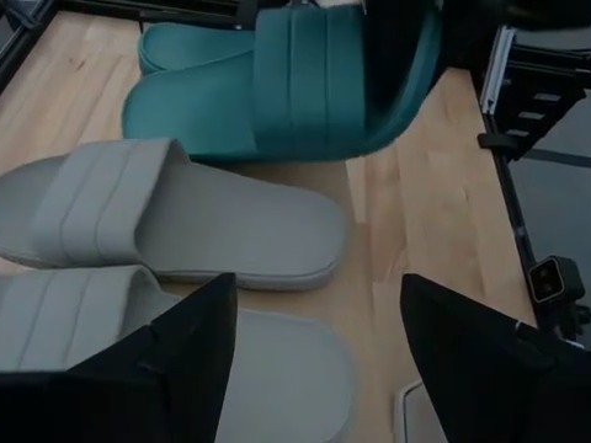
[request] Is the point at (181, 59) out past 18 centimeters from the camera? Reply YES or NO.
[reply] YES.
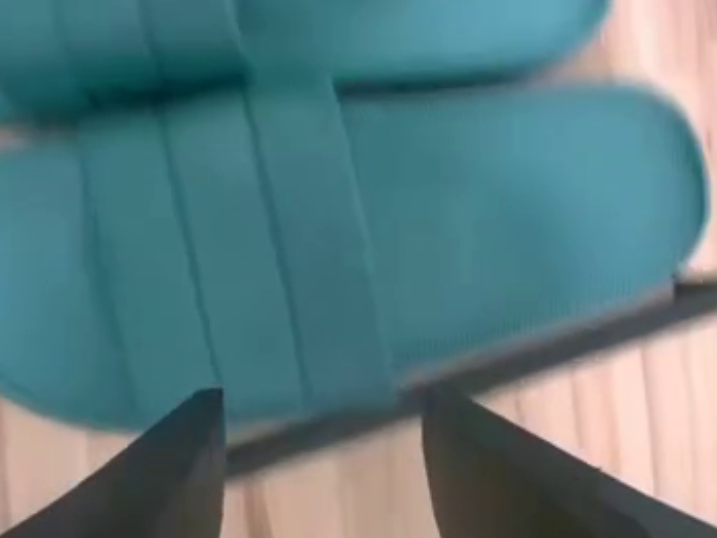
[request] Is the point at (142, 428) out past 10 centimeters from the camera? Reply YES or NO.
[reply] YES.
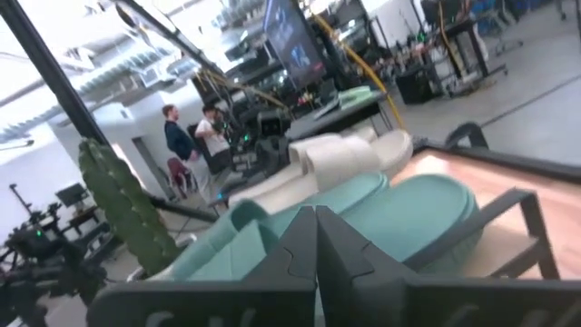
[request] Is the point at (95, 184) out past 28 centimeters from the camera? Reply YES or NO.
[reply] YES.
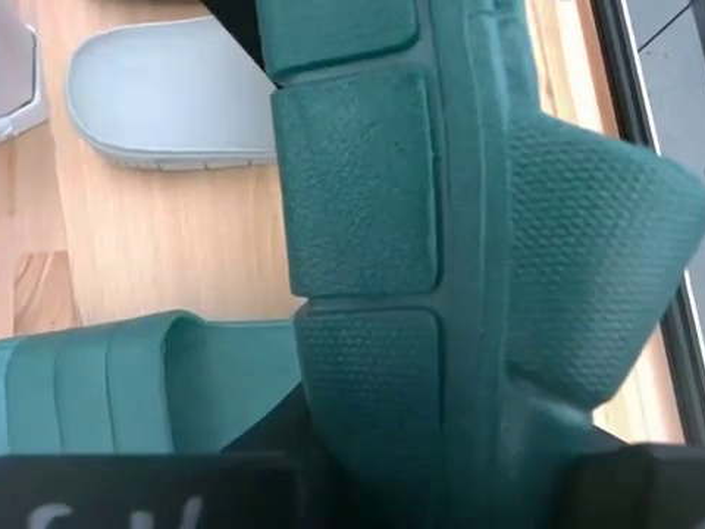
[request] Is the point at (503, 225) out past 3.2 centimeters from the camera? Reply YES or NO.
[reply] YES.
